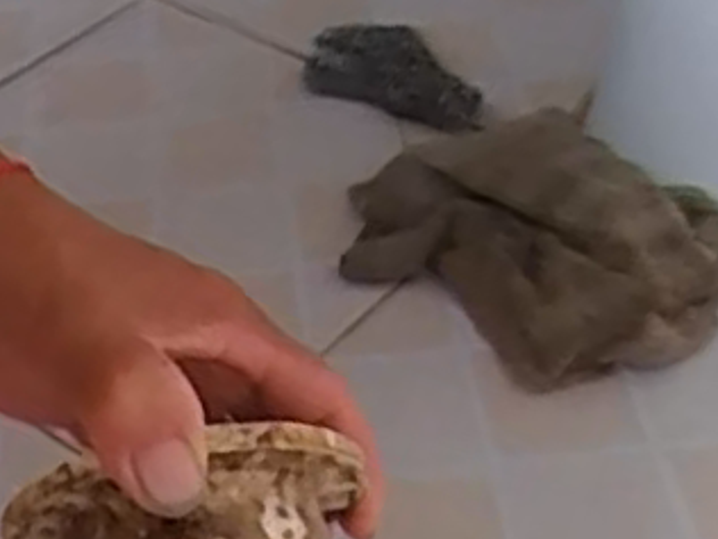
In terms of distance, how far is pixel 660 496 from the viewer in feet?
1.901

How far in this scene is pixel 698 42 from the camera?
2.489 ft

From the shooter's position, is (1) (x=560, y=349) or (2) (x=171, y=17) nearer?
(1) (x=560, y=349)

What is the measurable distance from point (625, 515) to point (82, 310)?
32.4cm

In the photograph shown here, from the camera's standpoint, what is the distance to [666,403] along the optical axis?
24.38 inches

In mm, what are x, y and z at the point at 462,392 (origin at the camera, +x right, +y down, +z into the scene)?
(48, 57, 646)

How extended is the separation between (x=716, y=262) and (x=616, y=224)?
1.97 inches

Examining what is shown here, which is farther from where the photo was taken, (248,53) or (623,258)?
(248,53)

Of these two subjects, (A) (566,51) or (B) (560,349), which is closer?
(B) (560,349)

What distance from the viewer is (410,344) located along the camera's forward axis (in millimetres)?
667

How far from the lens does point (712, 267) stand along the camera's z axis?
0.644 metres

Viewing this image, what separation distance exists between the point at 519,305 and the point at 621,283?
0.158ft

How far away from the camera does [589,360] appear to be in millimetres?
615

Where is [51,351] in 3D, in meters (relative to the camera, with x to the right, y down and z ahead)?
(-0.071, 0.019, 0.313)

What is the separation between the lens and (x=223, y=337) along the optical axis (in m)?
0.351

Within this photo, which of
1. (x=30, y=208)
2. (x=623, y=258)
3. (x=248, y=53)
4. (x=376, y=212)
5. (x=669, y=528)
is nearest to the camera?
(x=30, y=208)

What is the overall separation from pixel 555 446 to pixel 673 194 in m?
0.145

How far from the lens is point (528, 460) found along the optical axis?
0.608 metres

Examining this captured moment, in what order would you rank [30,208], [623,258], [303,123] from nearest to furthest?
[30,208] → [623,258] → [303,123]

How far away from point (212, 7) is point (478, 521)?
46.4 cm

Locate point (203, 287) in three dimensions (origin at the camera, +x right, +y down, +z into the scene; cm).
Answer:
(-4.0, 0.5, 35.2)

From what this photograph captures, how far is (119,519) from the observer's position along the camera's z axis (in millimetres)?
317

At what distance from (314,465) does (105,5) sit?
67.2 centimetres
